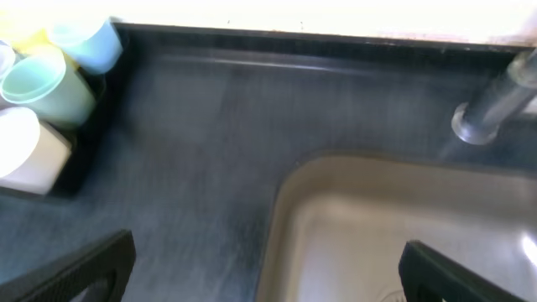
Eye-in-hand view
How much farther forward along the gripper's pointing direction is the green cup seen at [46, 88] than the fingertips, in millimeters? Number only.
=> 225
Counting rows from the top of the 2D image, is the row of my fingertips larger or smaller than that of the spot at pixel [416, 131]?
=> Larger
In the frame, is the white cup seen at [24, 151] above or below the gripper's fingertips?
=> Above
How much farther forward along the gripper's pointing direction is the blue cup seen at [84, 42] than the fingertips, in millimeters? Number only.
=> 295
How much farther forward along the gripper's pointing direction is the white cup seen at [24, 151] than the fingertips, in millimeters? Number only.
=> 163
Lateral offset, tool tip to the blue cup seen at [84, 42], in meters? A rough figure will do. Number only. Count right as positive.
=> -0.24
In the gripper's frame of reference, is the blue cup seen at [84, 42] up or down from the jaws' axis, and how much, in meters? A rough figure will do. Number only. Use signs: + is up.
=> 0.03
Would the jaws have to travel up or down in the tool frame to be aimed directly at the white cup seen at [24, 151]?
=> down
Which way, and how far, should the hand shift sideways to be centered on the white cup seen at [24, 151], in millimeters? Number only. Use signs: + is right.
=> -246
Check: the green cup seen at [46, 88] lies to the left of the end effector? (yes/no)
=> Yes
